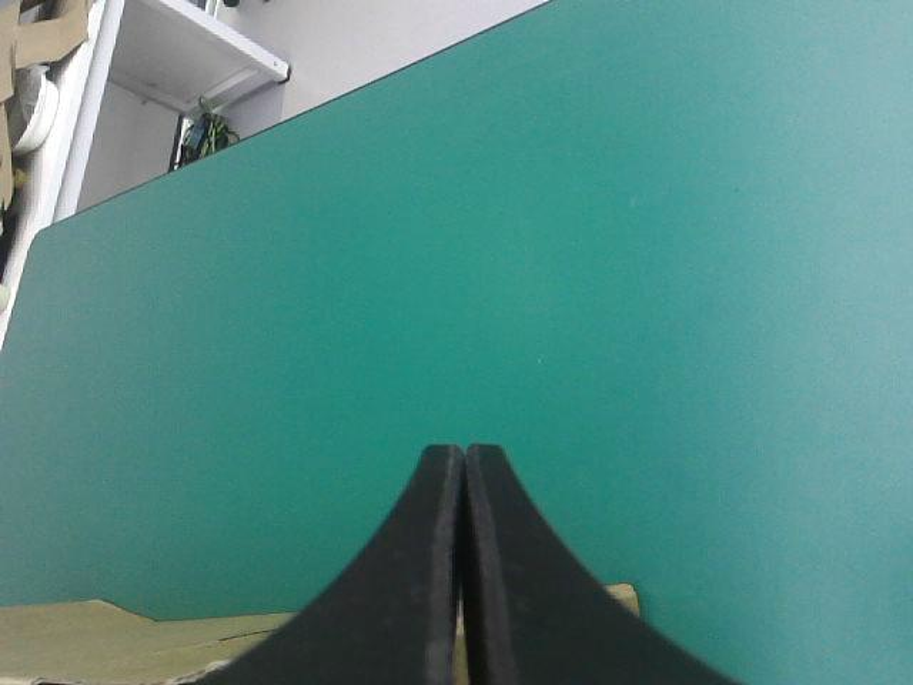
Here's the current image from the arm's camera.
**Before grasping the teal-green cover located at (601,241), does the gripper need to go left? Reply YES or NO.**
NO.

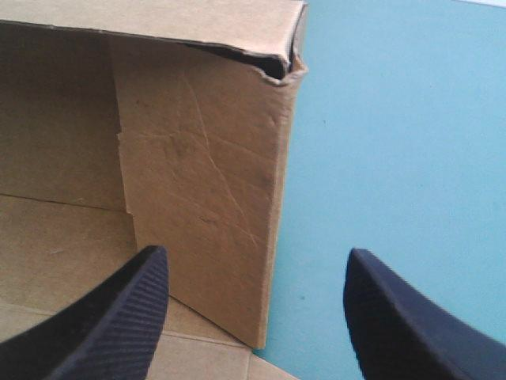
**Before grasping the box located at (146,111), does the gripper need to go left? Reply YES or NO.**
YES.

